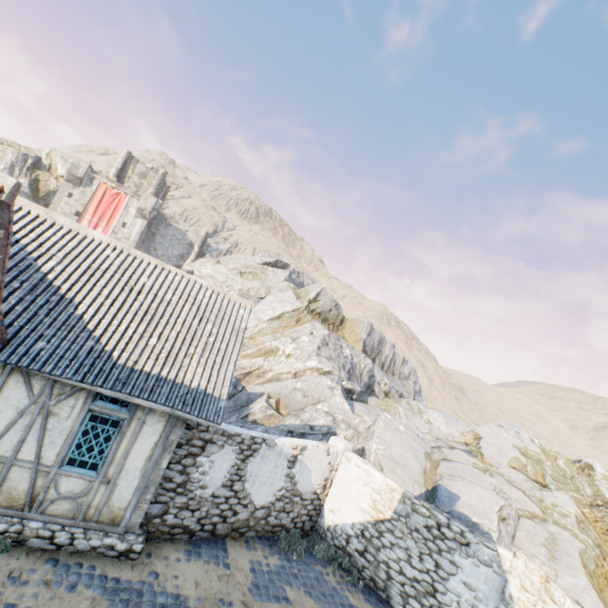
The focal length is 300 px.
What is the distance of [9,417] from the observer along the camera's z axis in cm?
613

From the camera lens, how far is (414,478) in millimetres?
11602

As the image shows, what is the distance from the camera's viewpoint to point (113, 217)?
116 feet

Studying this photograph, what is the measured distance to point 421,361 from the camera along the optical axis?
244ft

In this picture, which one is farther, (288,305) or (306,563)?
(288,305)

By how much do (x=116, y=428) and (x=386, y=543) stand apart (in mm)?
8618

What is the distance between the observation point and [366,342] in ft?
104

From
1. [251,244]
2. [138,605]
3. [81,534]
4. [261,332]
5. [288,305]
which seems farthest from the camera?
[251,244]

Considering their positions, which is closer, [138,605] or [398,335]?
[138,605]

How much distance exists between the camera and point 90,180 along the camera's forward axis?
34.5 metres

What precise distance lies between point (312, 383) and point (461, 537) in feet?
35.3

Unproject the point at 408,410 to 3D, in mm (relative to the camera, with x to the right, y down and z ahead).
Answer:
(7829, 7971, 22672)

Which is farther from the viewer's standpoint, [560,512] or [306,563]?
[560,512]

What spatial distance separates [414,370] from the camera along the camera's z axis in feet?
128

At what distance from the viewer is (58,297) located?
6891mm

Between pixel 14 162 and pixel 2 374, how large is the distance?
40781 millimetres

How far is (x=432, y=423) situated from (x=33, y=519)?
19.9 metres

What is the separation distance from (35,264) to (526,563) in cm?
1406

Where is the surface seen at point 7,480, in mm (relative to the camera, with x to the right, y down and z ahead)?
(-6004, 3564, 6148)

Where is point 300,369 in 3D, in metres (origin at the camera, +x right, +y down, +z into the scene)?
(-0.22, 4.24, 19.80)

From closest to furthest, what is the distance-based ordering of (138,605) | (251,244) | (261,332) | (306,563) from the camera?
(138,605) → (306,563) → (261,332) → (251,244)

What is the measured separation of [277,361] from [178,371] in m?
14.0

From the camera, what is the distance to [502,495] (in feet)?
36.0
